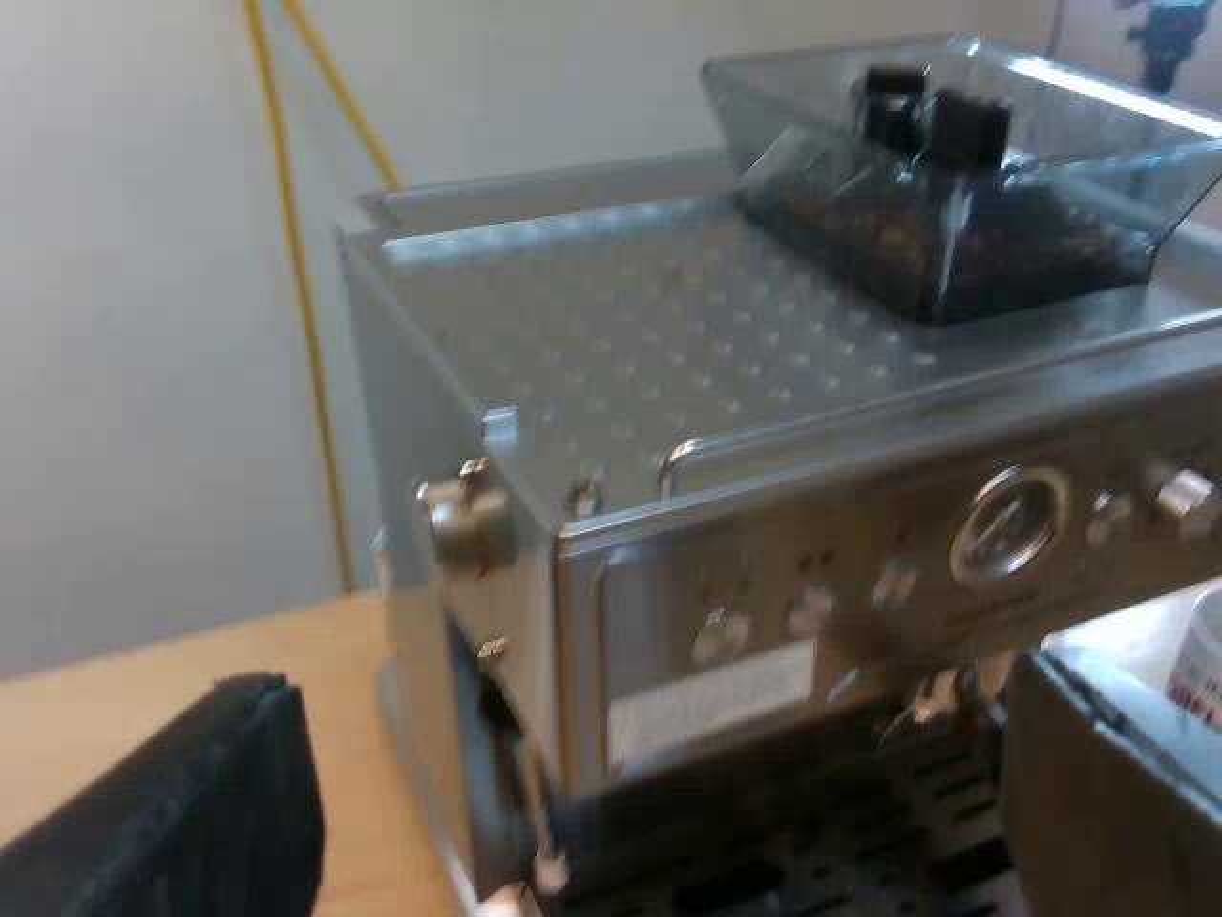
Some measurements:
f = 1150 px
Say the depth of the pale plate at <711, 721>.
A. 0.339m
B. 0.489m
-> A
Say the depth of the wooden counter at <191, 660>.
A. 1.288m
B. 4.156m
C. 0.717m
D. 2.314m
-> C
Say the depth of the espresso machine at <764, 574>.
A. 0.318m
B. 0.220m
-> A
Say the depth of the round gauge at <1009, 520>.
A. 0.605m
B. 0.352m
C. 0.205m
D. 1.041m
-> B
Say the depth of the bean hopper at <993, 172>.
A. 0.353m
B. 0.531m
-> A
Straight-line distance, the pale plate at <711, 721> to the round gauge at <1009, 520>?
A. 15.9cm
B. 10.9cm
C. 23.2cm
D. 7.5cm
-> B
